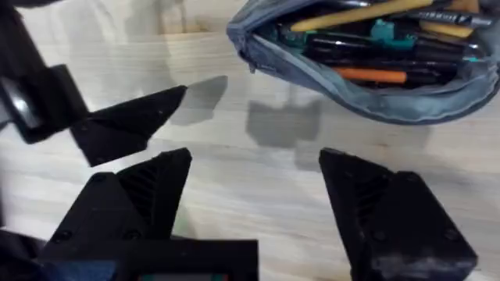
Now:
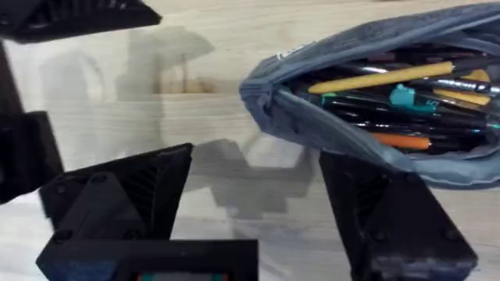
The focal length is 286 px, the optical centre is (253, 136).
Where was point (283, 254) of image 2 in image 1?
[278, 173]
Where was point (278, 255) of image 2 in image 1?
[273, 174]
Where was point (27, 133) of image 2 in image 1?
[52, 85]
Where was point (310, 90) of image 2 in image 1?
[293, 28]
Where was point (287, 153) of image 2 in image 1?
[280, 88]
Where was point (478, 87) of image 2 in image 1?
[459, 19]
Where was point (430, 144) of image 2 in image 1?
[406, 78]
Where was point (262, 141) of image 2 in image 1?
[256, 77]
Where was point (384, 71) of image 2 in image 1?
[366, 4]
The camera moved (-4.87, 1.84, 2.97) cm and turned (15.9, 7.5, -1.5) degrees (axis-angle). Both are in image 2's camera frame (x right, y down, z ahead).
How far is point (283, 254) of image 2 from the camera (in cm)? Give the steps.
Match in image 1: (278, 173)
Lens distortion: small
Corrected for the turn = (278, 173) rotated by (-15.9, -7.5, 1.5) degrees = (239, 259)
Disparity in x = 239 - 283 = -44 px
Pixels from centre = 239 - 253 = -14 px
Depth = (focal length · move right - pixels from centre · move ahead) / disparity = (286 · (-4.87) - (-14) · 2.97) / (-44) = (-1392.82 - (-41.58)) / (-44) = -1351.24 / (-44) = 30.7 cm
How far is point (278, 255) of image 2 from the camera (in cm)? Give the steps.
Match in image 1: (273, 174)
Lens distortion: small
Corrected for the turn = (273, 174) rotated by (-15.9, -7.5, 1.5) degrees = (233, 260)
Disparity in x = 233 - 278 = -45 px
Pixels from centre = 233 - 253 = -20 px
Depth = (focal length · move right - pixels from centre · move ahead) / disparity = (286 · (-4.87) - (-20) · 2.97) / (-45) = (-1392.82 - (-59.4)) / (-45) = -1333.42 / (-45) = 29.6 cm
